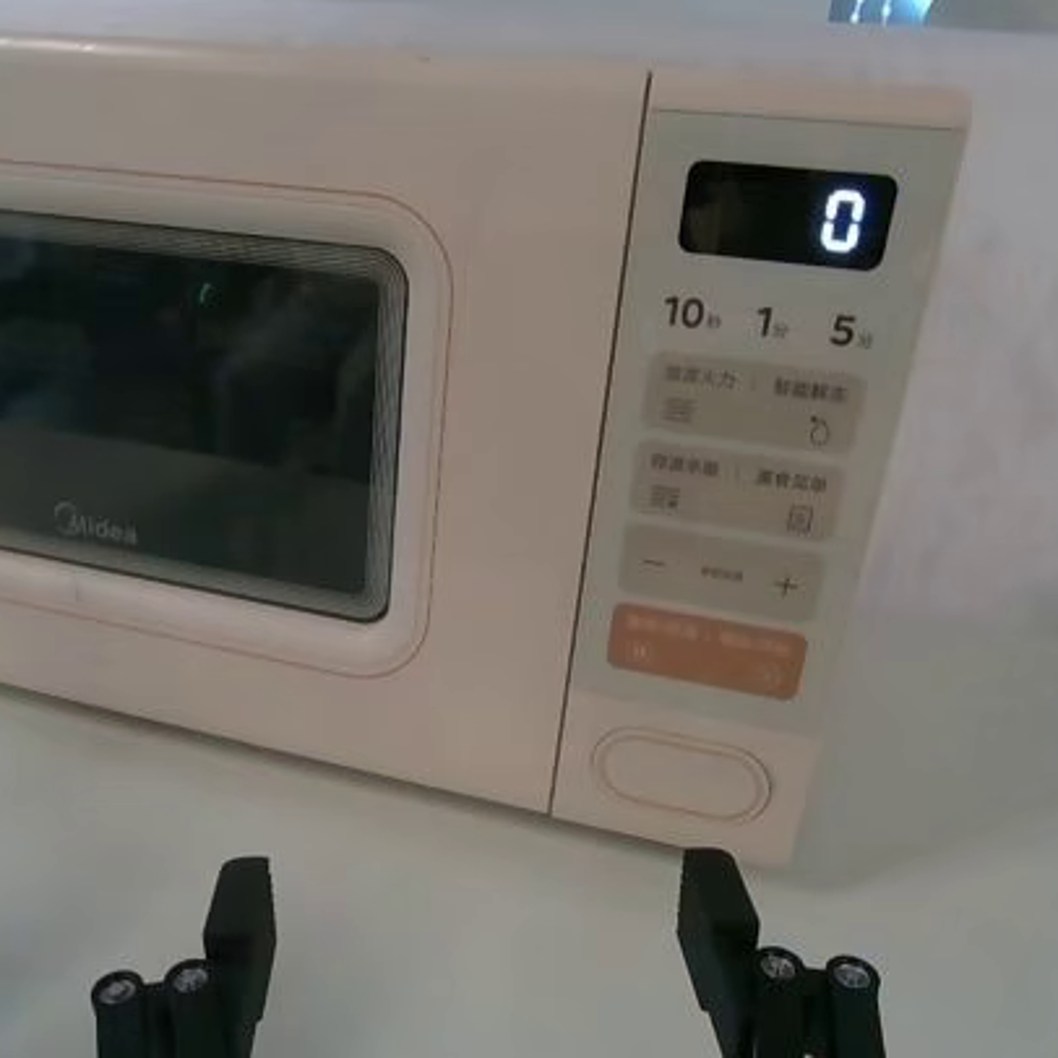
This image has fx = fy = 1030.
From this vantage point, how far off is the button near column 684, row 772? Measure in m.
Answer: 0.331 metres
The button near column 684, row 772 — real length? Measure in m.
Answer: 0.055 metres
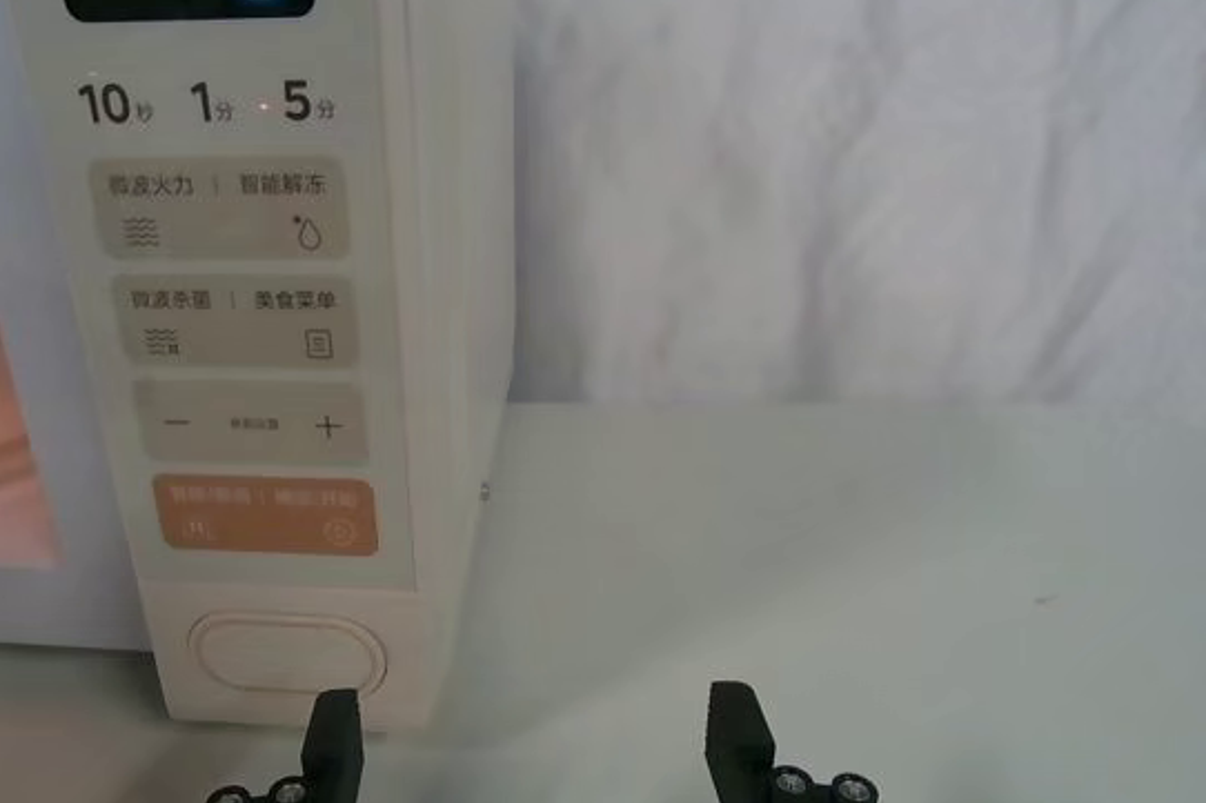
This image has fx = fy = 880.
From this vantage point, how far off is the button near column 288, row 657? Measure in m.
Answer: 0.244 metres
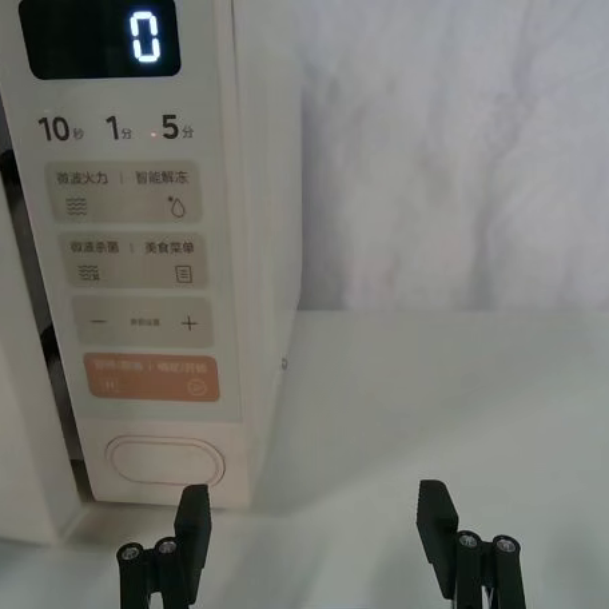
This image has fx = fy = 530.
From this vantage point, how far off is the button near column 166, row 461? Measure in m.
Answer: 0.243 metres
